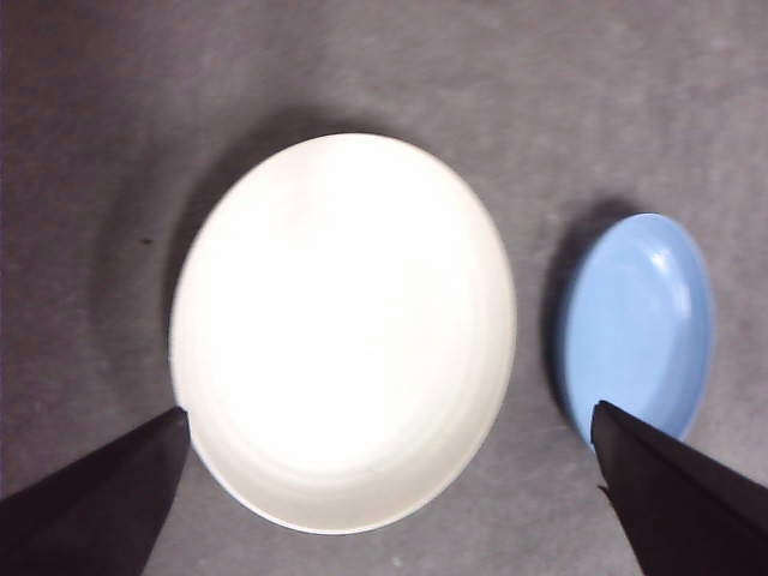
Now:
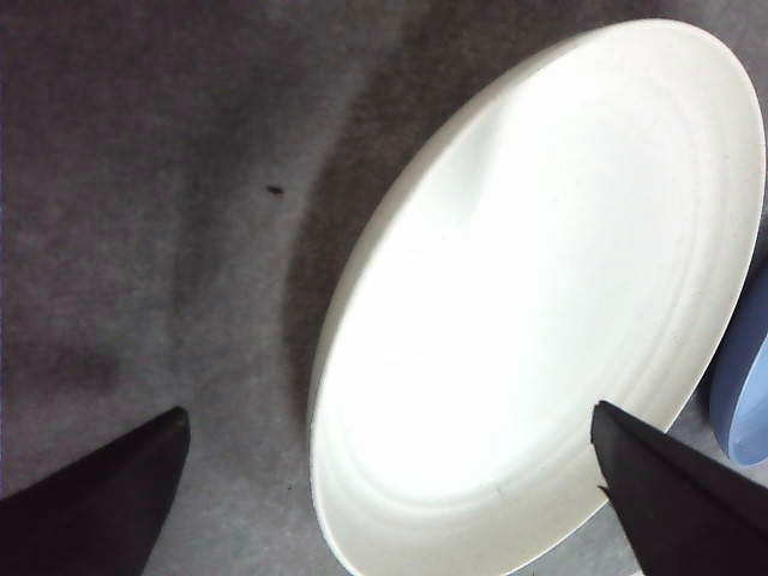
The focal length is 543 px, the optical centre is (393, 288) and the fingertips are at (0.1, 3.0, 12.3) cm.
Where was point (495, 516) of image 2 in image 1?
[369, 489]
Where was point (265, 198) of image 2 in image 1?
[141, 246]
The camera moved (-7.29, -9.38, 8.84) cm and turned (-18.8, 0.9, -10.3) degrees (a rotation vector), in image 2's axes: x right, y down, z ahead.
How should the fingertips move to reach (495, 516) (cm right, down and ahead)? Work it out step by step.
Same point in image 1: (369, 489)
Lens distortion: small
Corrected for the turn = (369, 489) rotated by (18.8, -0.9, 10.3) degrees = (344, 296)
Parallax in y = 296 - 516 = -220 px
Pixels from centre = 296 - 288 = 8 px
Depth = (focal length · move down - pixels from centre · move ahead) / parallax = (543 · (-9.38) - 8 · 8.84) / (-220) = (-5093.34 - 70.72) / (-220) = -5164.06 / (-220) = 23.5 cm
Right of the camera = (x - centre x) · depth / focal length = (495 - 393) · 23.5 / 543 = 4.4 cm
Down from the camera = (y - centre y) · depth / focal length = (516 - 288) · 23.5 / 543 = 9.9 cm
From the fingertips = (right, down, depth) - fingertips = (4.4, 9.9, 23.5) - (0.1, 3.0, 12.3) = (4.3, 6.9, 11.2) cm
Between the fingers? no
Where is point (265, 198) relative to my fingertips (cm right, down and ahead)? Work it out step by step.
Same point in image 1: (141, 246)
Lens distortion: small
Corrected for the turn = (141, 246) rotated by (18.8, -0.9, 10.3) degrees = (135, 2)
Parallax in y = 2 - 198 = -196 px
Pixels from centre = 2 - 288 = -286 px
Depth = (focal length · move down - pixels from centre · move ahead) / parallax = (543 · (-9.38) - (-286) · 8.84) / (-196) = (-5093.34 - (-2528.24)) / (-196) = -2565.1 / (-196) = 13.1 cm
Right of the camera = (x - centre x) · depth / focal length = (265 - 393) · 13.1 / 543 = -3.1 cm
Down from the camera = (y - centre y) · depth / focal length = (198 - 288) · 13.1 / 543 = -2.2 cm
From the fingertips = (right, down, depth) - fingertips = (-3.1, -2.2, 13.1) - (0.1, 3.0, 12.3) = (-3.2, -5.2, 0.8) cm
Between the fingers? no
